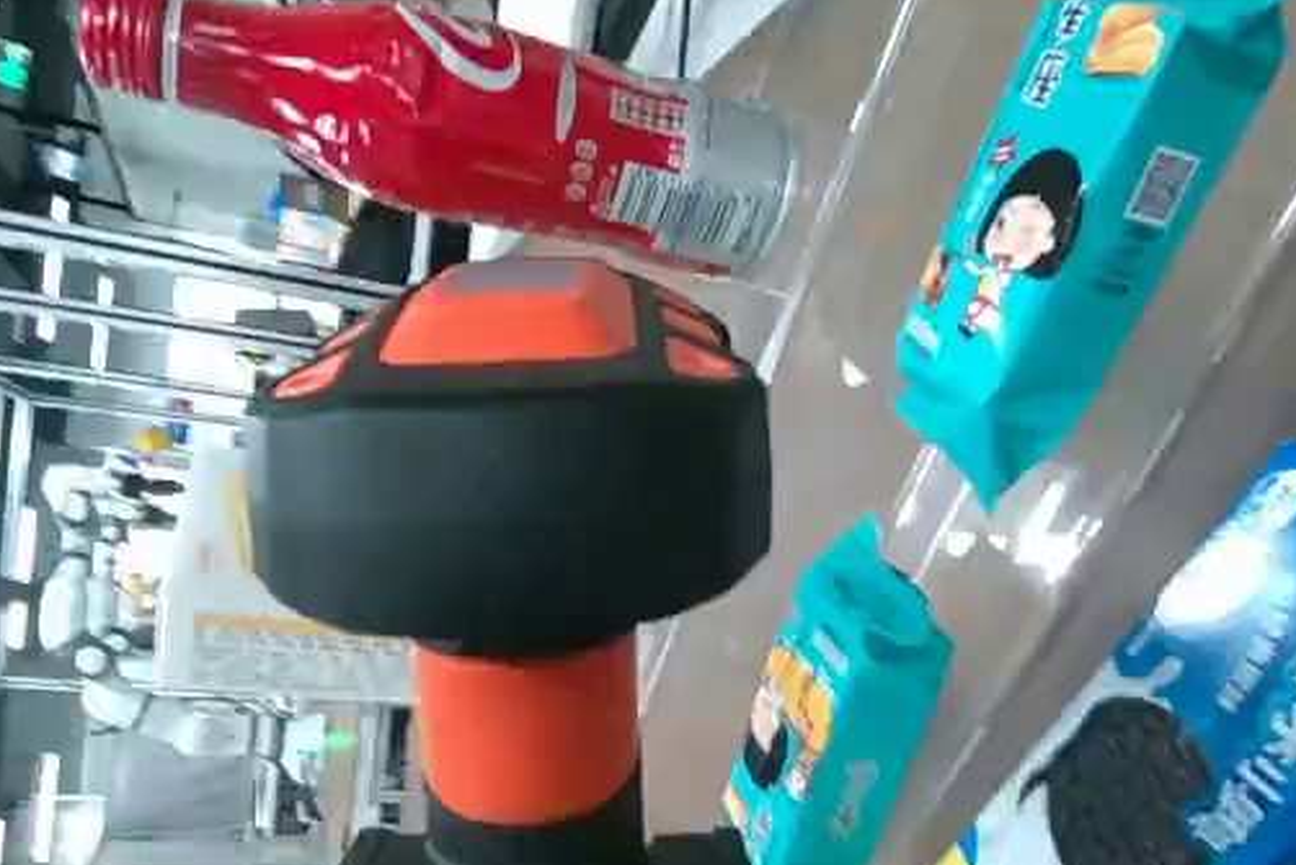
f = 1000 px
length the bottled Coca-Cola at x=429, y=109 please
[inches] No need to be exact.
7in
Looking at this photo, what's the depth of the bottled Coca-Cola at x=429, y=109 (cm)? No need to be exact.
25cm
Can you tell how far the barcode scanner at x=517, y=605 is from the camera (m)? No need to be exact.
0.09m
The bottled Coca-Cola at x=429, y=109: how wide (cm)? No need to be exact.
5cm
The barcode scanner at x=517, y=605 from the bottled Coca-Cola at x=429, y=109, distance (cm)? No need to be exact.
20cm
